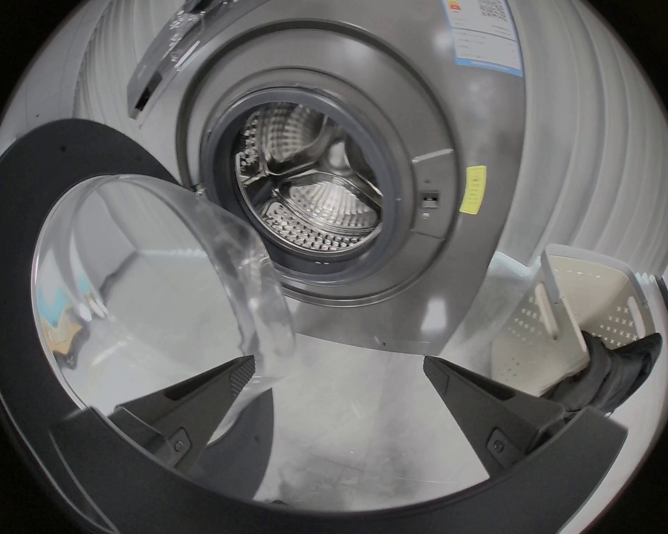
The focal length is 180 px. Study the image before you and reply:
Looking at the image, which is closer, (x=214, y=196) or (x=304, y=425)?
(x=214, y=196)

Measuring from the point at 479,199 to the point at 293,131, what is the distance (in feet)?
1.702

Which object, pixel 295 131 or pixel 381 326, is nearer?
pixel 381 326

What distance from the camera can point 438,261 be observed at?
234 mm

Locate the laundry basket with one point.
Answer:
(591, 306)

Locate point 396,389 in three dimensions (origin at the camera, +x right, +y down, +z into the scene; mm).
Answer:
(171, 338, 426)

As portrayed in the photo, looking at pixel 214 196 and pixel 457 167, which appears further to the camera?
pixel 214 196

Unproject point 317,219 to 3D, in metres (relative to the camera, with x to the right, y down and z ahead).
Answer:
(-0.055, -0.159, 0.598)

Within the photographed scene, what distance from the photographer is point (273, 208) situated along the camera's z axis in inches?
22.13

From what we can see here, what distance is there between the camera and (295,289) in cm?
39.9

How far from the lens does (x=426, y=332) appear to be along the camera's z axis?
1.218 ft

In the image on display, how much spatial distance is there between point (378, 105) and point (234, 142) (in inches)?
9.08

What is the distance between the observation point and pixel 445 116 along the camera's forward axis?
119mm

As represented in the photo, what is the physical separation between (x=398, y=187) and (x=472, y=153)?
0.286ft

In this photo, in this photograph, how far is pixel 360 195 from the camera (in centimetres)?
51.2

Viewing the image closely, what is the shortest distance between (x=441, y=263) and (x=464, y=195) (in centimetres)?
10.2

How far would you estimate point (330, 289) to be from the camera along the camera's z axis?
36.2 centimetres

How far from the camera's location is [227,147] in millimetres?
228
